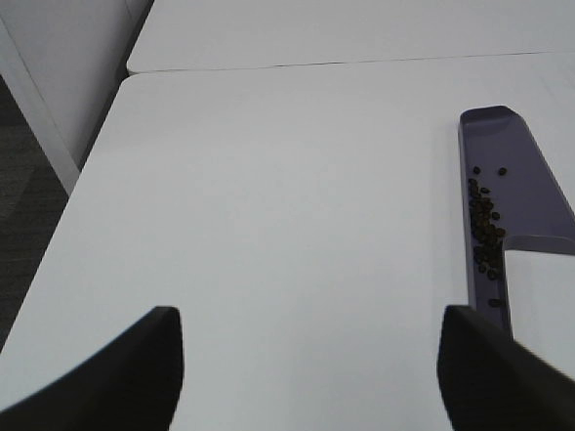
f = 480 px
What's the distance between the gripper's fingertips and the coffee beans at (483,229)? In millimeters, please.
Estimated at 387 mm.
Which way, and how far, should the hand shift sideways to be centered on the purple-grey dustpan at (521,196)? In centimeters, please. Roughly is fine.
Best guess: 22 cm right.
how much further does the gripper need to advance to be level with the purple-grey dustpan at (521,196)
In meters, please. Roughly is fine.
0.37 m forward.
